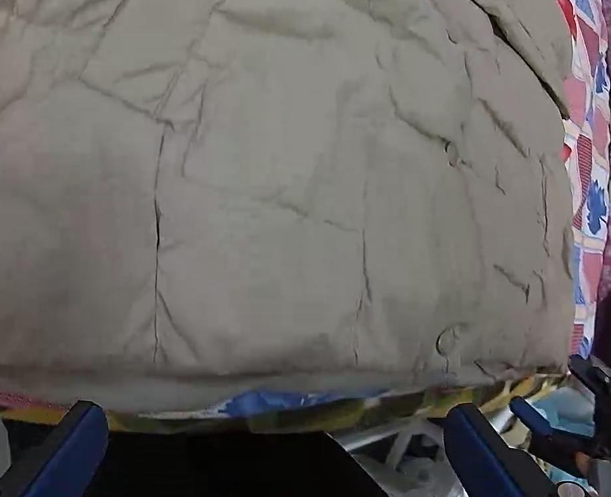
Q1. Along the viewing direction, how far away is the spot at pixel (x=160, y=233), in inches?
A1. Roughly 5.6in

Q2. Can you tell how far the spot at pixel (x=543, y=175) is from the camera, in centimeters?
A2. Roughly 39.5cm

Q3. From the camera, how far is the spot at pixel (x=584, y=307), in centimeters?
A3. Roughly 52.0cm

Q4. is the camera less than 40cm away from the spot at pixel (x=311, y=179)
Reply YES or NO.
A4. YES

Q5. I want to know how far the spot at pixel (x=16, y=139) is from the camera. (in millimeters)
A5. Roughly 113mm

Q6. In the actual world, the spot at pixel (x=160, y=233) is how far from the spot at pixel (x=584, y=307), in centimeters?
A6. Roughly 62.0cm

